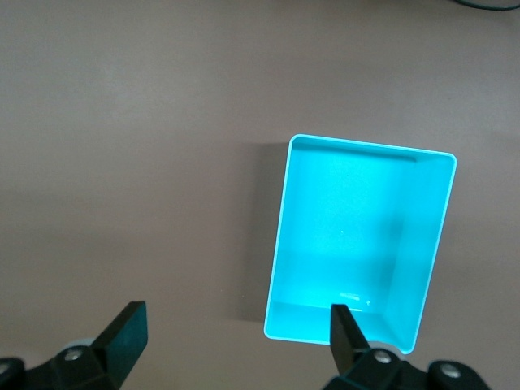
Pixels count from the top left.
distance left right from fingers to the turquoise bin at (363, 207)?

Right by 19.6 cm.

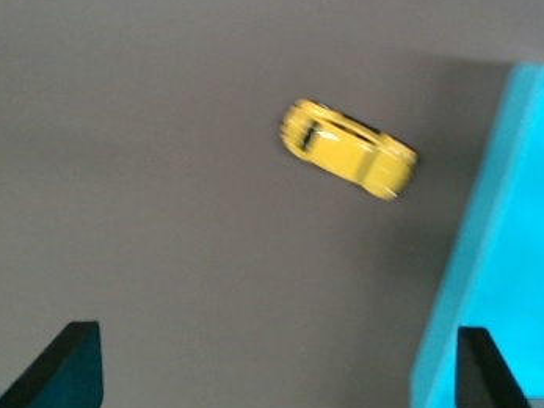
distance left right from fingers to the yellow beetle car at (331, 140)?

Right by 2.0 cm.

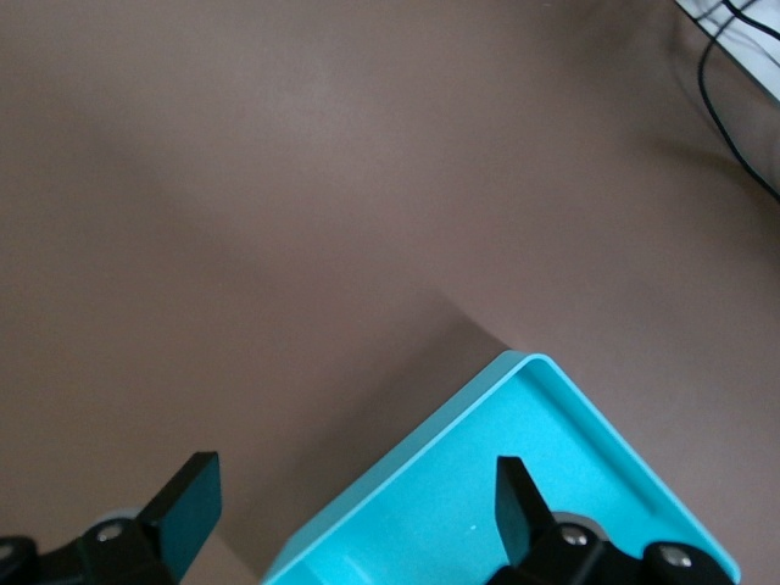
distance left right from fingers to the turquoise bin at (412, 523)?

Right by 3.3 cm.

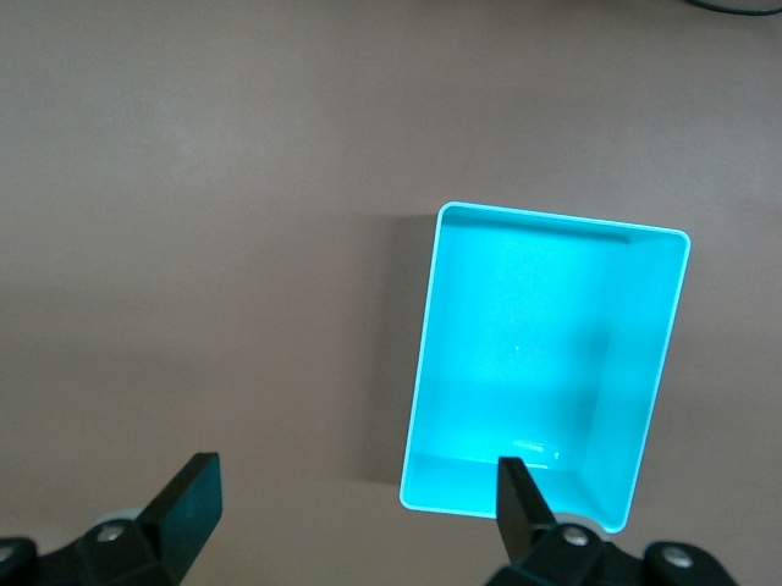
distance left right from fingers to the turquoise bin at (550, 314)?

Right by 20.0 cm.

